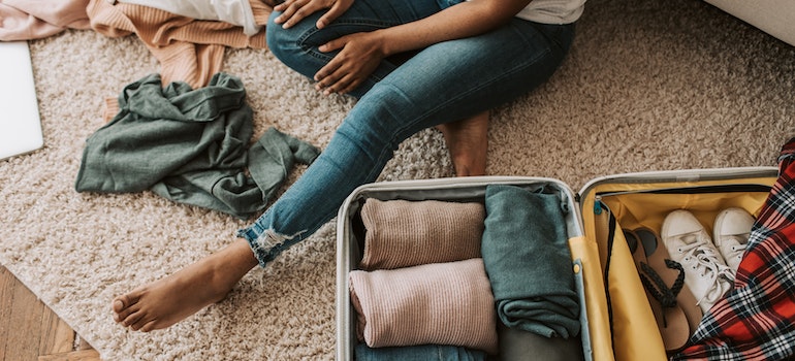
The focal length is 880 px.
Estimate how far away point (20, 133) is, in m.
1.78
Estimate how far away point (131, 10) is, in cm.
182.6
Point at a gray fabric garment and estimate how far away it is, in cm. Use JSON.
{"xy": [189, 148], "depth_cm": 170.3}
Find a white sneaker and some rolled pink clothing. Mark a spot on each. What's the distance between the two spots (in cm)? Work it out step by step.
White sneaker: at (696, 258), depth ≈ 150.6 cm
Rolled pink clothing: at (425, 305), depth ≈ 137.1 cm
Gap in the image plane ≈ 47.0 cm
Depth gap = 150.6 - 137.1 = 13.5 cm
Straight-line distance = √(gap in the image plane² + depth gap²) = √(47.0² + 13.5²) = 48.9 cm
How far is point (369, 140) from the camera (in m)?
1.51
